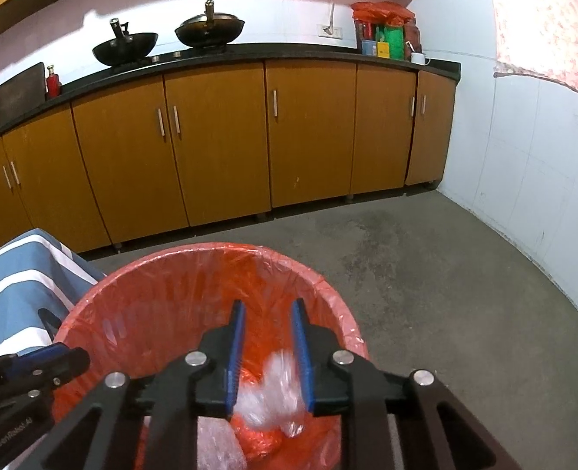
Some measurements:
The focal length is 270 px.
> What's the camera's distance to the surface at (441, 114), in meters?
approx. 1.22 m
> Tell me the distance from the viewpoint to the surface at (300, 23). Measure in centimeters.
approx. 123 cm
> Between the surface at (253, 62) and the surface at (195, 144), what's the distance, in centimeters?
approx. 39 cm
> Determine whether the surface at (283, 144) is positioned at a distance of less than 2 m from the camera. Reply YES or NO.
YES
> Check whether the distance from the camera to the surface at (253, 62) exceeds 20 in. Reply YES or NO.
YES
